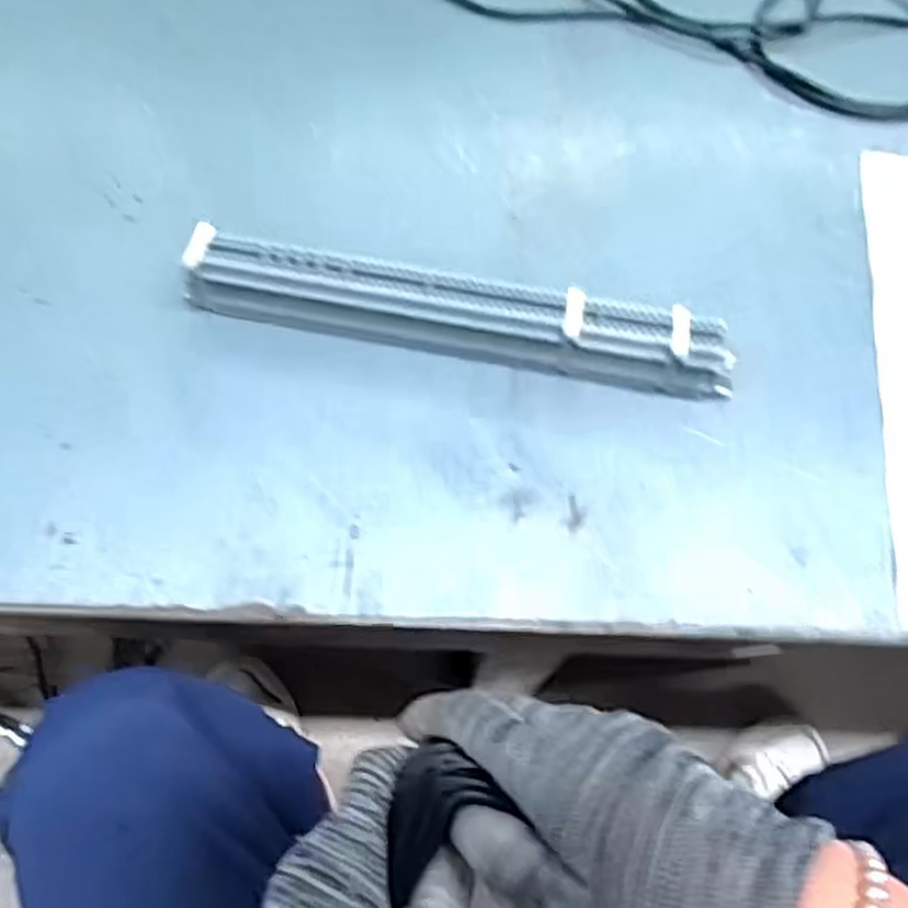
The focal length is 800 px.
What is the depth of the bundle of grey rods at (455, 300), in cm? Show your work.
Endpoints: (181, 264), (736, 363)
Real span ≈ 39.2 cm
Span in pixels = √((736 − 181)² + (363 − 264)²) = 564 px
Depth = focal length × real span / span in pixels = 800 × 39.2 / 564 = 55.6 cm
